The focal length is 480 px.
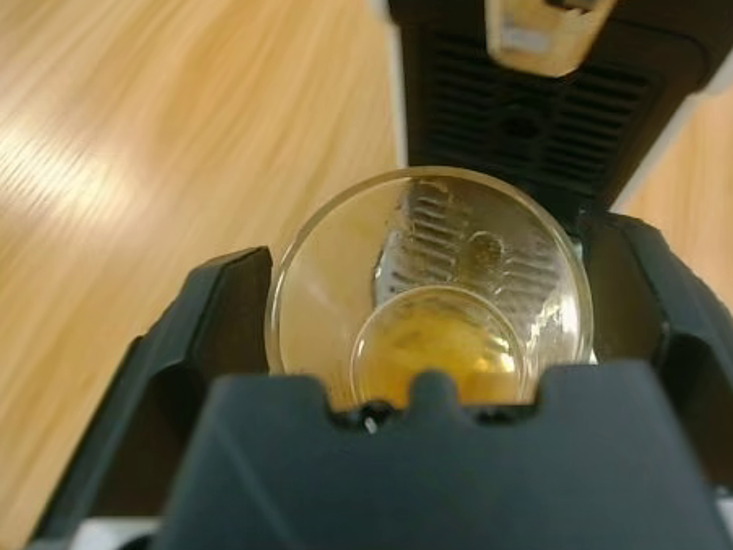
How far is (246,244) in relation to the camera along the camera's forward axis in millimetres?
246

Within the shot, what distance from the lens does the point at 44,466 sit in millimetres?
211

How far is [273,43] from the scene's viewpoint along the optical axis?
303mm

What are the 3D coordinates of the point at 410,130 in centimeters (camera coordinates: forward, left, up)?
(18.3, -1.7, 5.5)

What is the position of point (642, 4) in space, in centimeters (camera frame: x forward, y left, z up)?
(10.8, -6.6, 6.5)

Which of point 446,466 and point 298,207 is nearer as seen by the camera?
point 446,466

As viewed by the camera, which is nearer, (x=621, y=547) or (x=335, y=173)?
(x=621, y=547)

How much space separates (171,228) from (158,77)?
0.106 metres

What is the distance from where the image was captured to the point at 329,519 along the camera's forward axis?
45 mm

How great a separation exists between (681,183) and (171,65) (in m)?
0.298

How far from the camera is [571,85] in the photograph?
138mm

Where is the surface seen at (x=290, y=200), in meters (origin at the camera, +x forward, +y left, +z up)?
(0.255, 0.039, 0.038)

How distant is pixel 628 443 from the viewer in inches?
1.85

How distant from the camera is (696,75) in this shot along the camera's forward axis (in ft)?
0.390

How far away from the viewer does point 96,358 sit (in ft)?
0.750

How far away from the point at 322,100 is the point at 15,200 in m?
0.168

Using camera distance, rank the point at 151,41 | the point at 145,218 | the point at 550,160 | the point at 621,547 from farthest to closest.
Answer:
the point at 151,41
the point at 145,218
the point at 550,160
the point at 621,547

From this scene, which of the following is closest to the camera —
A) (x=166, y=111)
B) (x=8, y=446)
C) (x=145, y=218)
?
(x=8, y=446)

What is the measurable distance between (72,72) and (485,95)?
26.9 centimetres

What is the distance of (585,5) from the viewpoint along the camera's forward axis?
0.271ft

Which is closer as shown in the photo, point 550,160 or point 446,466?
point 446,466

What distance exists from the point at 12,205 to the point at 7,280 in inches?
1.72

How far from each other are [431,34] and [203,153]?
169mm
